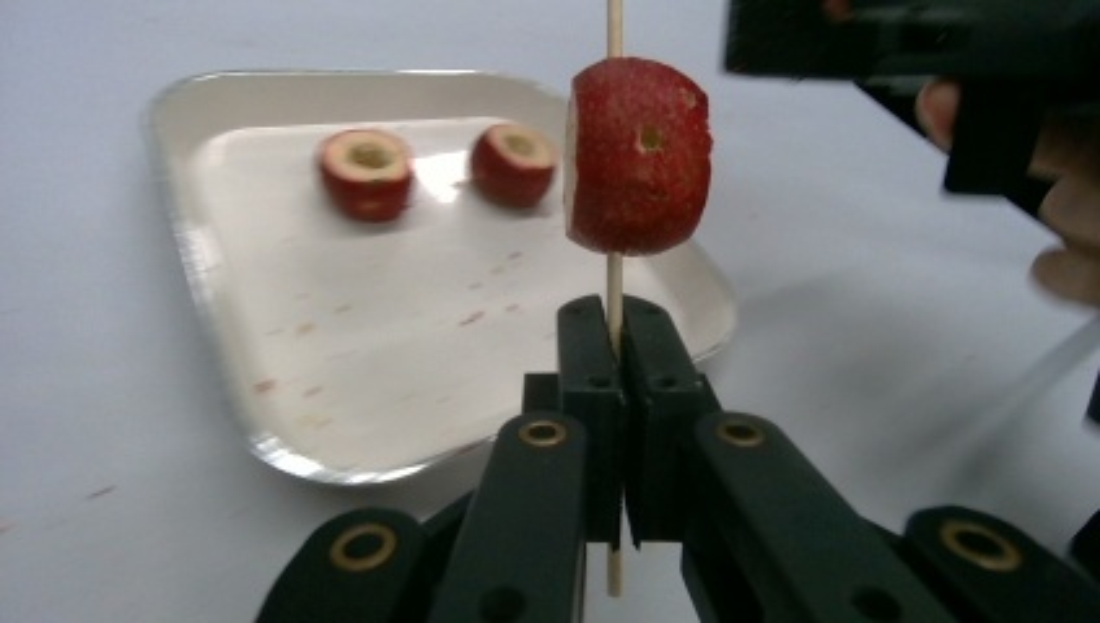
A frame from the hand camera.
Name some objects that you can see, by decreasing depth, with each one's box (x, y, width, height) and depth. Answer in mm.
- red apple piece: [470, 122, 88, 86]; 191 mm
- red apple piece: [317, 130, 96, 93]; 167 mm
- white tray: [150, 73, 584, 410]; 148 mm
- red apple piece: [566, 57, 147, 197]; 95 mm

